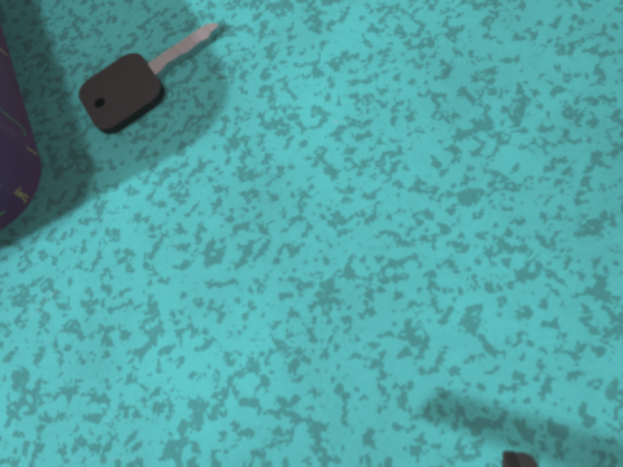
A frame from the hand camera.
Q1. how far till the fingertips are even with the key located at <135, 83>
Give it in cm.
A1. 12.3

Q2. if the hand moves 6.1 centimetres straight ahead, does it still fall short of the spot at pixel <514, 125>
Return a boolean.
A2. true

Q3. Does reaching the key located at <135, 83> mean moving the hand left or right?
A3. left

